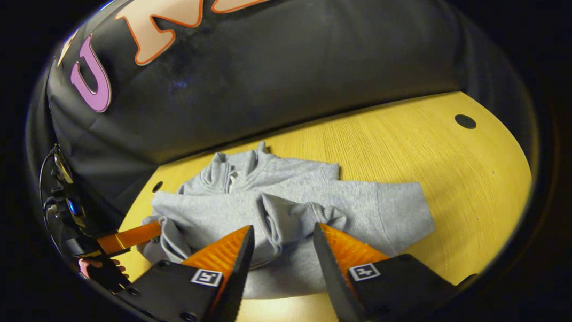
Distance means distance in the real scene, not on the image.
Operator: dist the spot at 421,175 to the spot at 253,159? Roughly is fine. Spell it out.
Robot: Twenty-nine centimetres.
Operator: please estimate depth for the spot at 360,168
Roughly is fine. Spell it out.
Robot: Twenty-four centimetres.
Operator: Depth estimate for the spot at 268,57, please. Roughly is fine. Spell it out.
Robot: Twenty-eight centimetres.
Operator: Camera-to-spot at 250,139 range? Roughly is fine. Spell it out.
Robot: Forty-three centimetres.
